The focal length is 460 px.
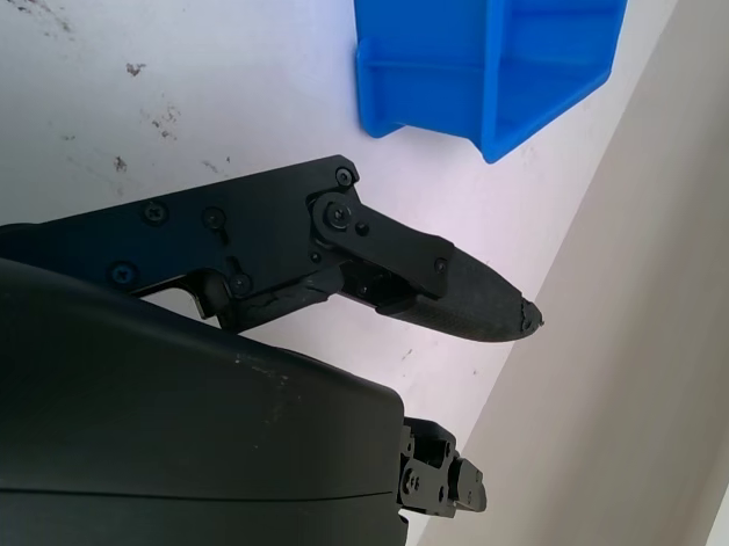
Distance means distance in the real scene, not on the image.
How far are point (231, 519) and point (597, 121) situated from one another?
54.4cm

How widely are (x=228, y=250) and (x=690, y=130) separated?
62.8 centimetres

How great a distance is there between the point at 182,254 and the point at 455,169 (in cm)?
25.3

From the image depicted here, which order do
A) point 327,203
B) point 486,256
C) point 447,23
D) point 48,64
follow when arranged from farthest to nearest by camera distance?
1. point 486,256
2. point 447,23
3. point 48,64
4. point 327,203

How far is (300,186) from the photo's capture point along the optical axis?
85 millimetres

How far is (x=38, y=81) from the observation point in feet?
0.40

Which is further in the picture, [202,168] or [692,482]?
[692,482]

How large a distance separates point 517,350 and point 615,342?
10.8 centimetres

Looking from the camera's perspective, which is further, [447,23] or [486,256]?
[486,256]

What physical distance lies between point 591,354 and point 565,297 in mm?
70

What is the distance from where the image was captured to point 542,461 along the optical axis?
1.645 ft

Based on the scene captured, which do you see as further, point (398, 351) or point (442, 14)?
point (398, 351)

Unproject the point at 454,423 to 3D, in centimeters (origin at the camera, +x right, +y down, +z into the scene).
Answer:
(9.1, 15.2, 45.8)

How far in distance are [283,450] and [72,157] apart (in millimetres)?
115

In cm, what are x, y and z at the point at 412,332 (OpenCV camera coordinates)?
(3.4, 4.2, 32.5)

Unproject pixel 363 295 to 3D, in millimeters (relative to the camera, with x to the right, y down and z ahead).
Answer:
(0, 5, 106)

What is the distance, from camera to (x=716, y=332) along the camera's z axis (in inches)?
18.76

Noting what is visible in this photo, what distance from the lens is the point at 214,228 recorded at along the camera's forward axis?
0.07m

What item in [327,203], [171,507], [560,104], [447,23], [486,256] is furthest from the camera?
[486,256]

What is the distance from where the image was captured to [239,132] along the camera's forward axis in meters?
0.17

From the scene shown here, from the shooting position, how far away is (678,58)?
545mm

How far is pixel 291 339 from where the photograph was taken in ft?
0.76

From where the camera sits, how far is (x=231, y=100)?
0.541 ft
